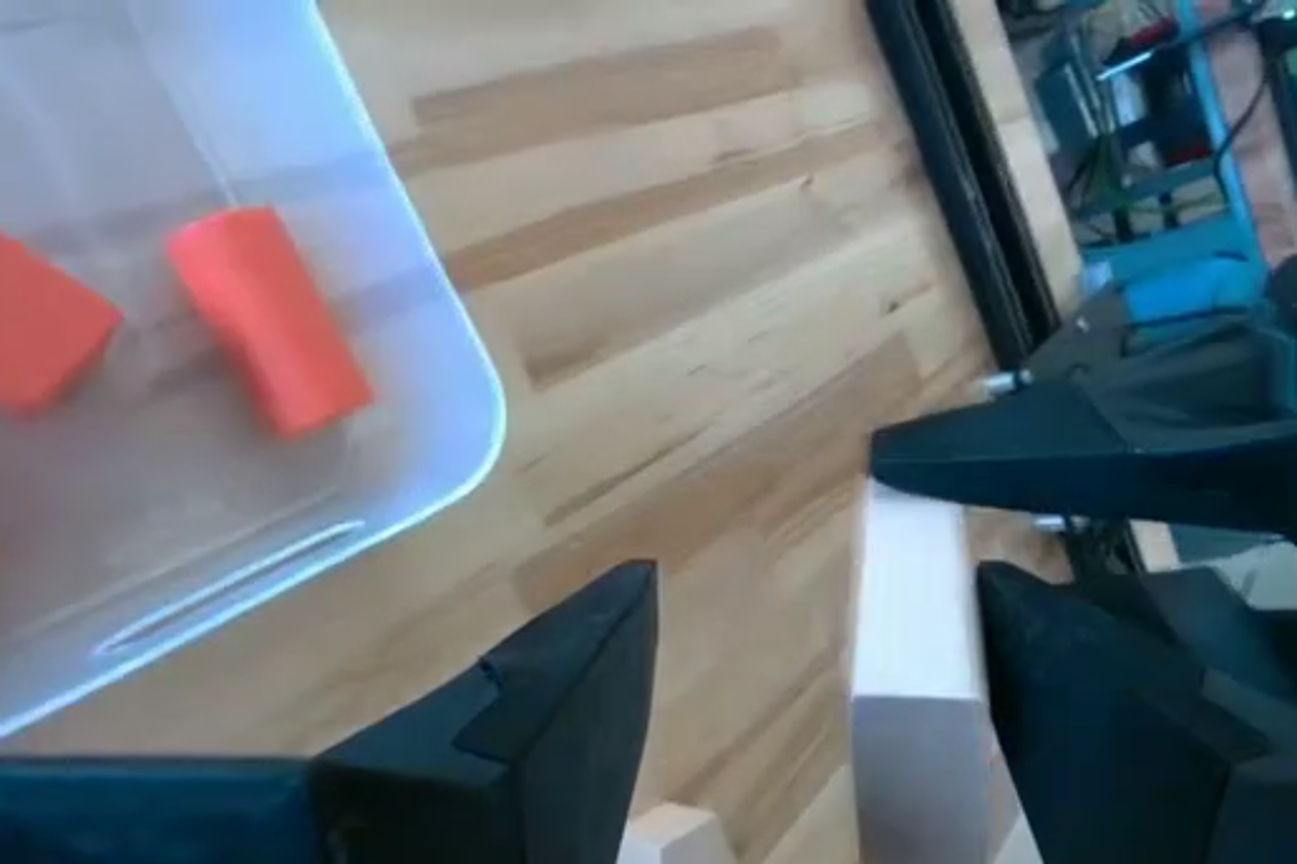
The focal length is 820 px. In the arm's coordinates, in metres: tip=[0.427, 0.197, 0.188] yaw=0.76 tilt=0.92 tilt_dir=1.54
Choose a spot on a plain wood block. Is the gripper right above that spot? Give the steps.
Plain wood block: pixel (917, 701)
Going straight down, the gripper lands at: (828, 603)
Error right in the image ≈ -0.005 m (measured parallel to the ground, though from here the point appears right of the landing spot)
Error up in the image ≈ -0.012 m
Image right, in the arm's axes = (cos(yaw), sin(yaw)) = (cos(0.76), sin(0.76)) = (0.725, 0.689)
Image up, in the arm's axes = (-sin(yaw), cos(yaw)) = (-0.689, 0.725)
Move = error right · image right + error up · image up = -0.005 · (0.725, 0.689) + (-0.012) · (-0.689, 0.725) = (0.005, -0.012) m
Goal = tip + move = (0.427, 0.197) + (0.005, -0.012) = (0.432, 0.185) m
Length of the move = √(0.005² + (-0.012)²) = 0.013 m
Lined up (within 0.02 m)? 0.013 < 0.02, so yes
